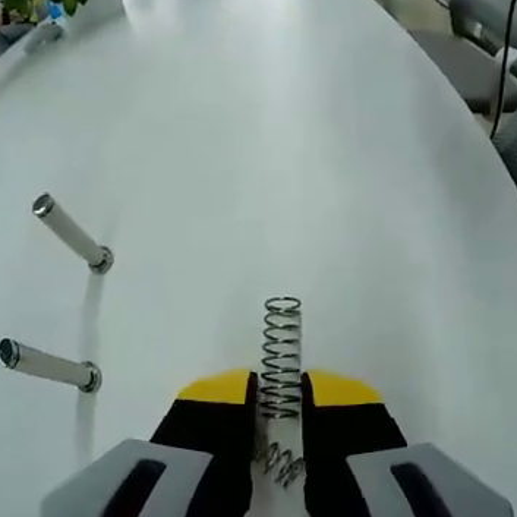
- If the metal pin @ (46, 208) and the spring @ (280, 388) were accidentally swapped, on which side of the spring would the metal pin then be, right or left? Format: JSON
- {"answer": "right"}
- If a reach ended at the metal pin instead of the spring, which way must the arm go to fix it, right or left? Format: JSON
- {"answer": "right"}
